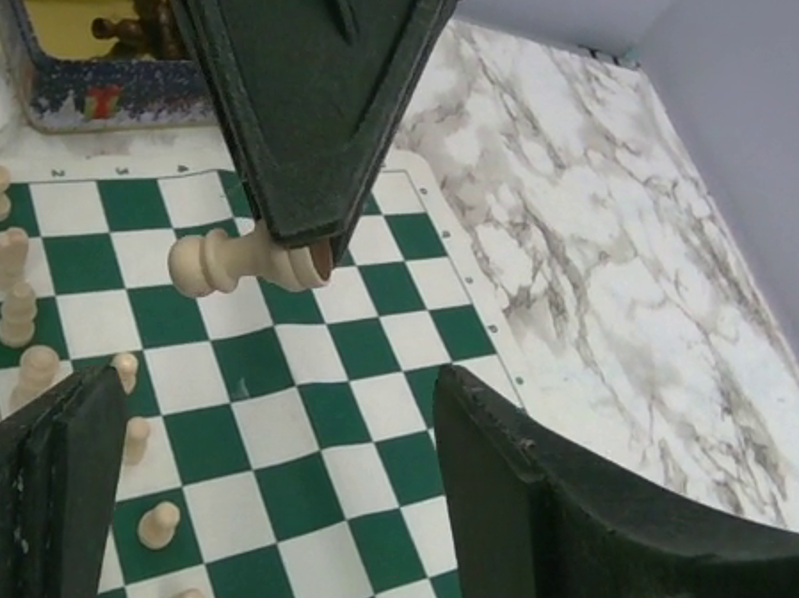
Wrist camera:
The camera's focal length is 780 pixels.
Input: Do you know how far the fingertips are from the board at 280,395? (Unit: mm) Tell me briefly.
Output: 263 millimeters away.
